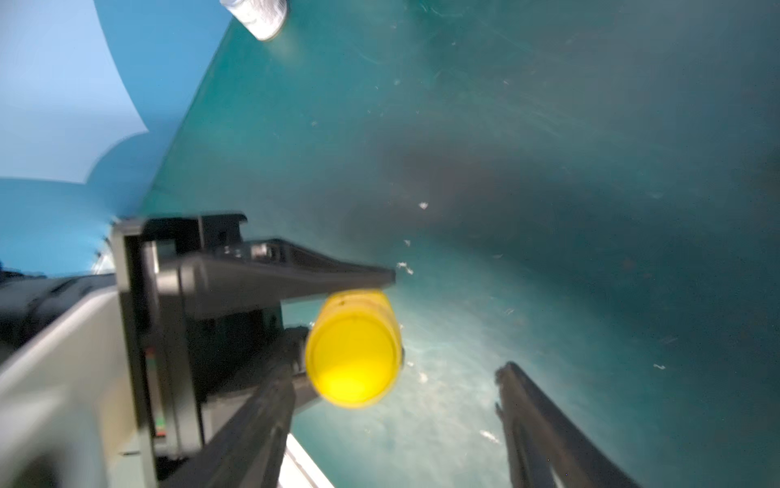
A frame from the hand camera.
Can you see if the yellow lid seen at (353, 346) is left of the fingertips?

yes

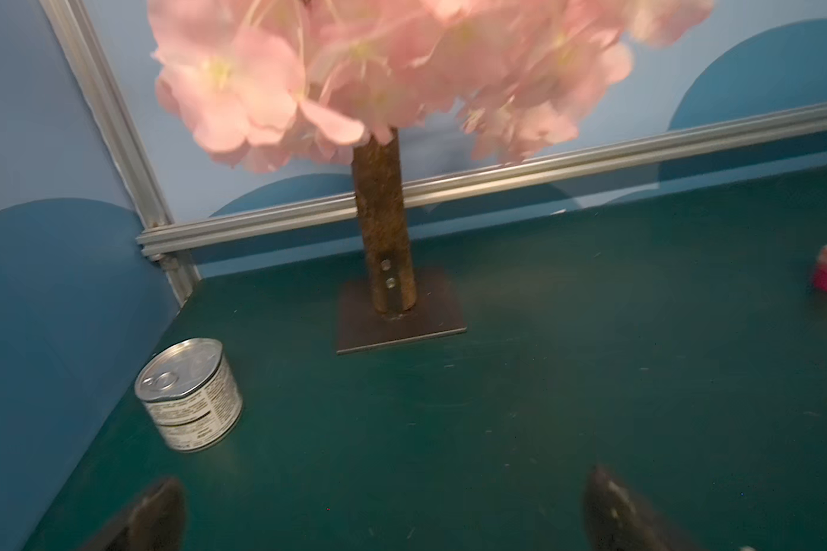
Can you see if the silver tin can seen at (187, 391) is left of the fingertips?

yes

